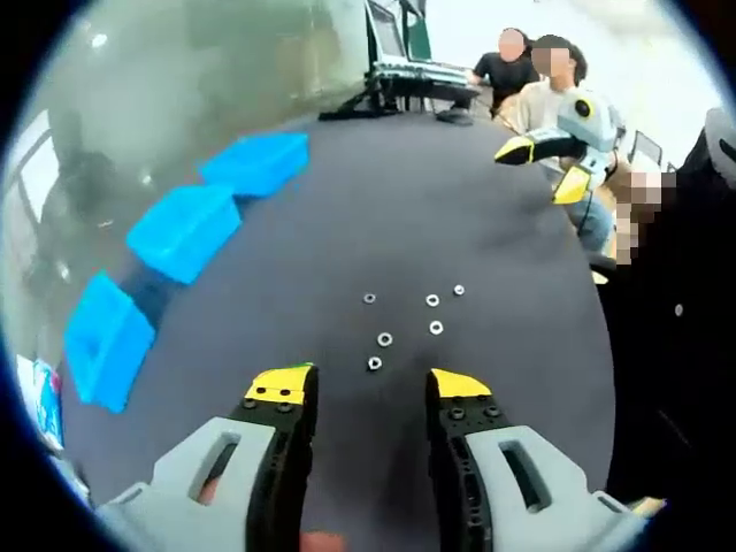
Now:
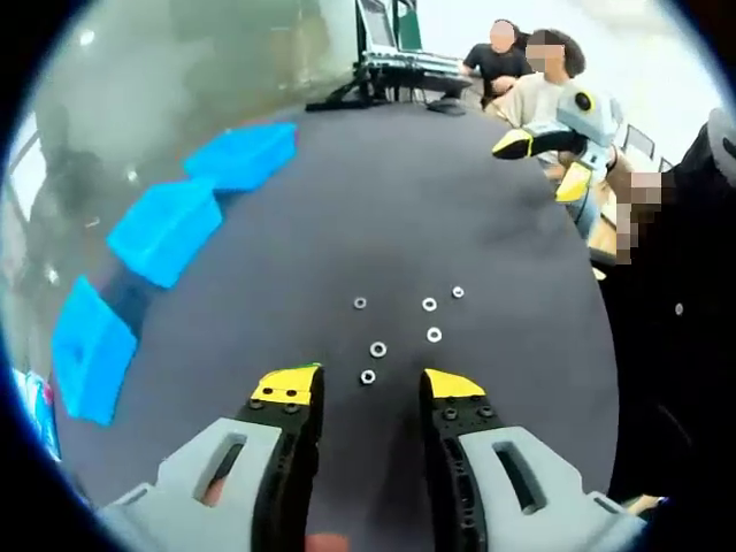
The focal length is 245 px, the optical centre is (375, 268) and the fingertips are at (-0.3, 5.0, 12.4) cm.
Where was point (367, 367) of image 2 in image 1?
[374, 354]
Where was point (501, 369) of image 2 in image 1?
[500, 363]
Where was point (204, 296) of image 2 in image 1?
[222, 293]
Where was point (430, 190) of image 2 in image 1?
[437, 196]
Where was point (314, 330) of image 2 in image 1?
[325, 323]
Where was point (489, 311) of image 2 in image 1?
[489, 308]
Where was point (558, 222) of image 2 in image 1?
[559, 226]
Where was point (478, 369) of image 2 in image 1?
[478, 361]
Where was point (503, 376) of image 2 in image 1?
[503, 371]
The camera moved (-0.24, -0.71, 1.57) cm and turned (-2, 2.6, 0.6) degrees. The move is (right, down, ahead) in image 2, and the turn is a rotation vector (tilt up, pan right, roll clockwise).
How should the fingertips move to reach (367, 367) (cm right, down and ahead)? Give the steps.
Same point in image 1: (374, 354)
Lens distortion: small
Corrected for the turn = (374, 354) rotated by (2, -2.6, -0.6) degrees = (364, 345)
Shift in y = 345 - 367 = -22 px
Pixels from centre = 345 - 268 = 77 px
Depth = (focal length * move down - pixels from centre * move ahead) / shift = (245 * (-0.71) - 77 * 1.57) / (-22) = (-173.95 - 120.89) / (-22) = -294.84 / (-22) = 13.4 cm
Right of the camera: about -0.5 cm
Down from the camera: about 5.8 cm
From the fingertips = (right, down, depth) - fingertips = (-0.5, 5.8, 13.4) - (-0.3, 5.0, 12.4) = (-0.2, 0.8, 1.0) cm
Is that point where the fingertips would close? maybe
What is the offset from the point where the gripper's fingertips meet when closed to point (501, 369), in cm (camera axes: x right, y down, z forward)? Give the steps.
Same point in image 1: (500, 363)
Lens distortion: too large to triangulate
Depth by eye: about 13.3 cm
Right of the camera: about 8.2 cm
Down from the camera: about 6.6 cm
From the fingertips = (right, down, depth) - fingertips = (8.2, 6.6, 13.3) - (-0.3, 5.0, 12.4) = (8.5, 1.6, 0.9) cm
Is that point where the fingertips would close? no
